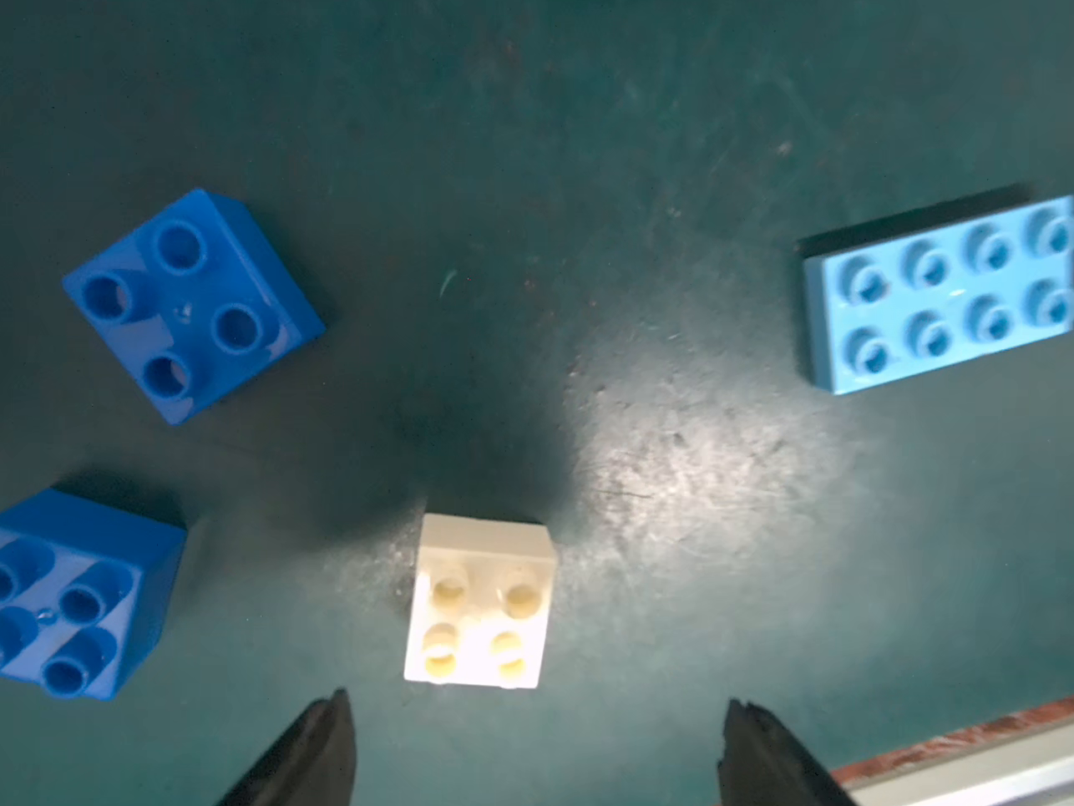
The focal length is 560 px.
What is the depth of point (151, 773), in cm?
14.5
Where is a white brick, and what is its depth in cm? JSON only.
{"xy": [479, 605], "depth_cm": 12.7}
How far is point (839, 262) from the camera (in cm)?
13.0
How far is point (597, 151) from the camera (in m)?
0.126
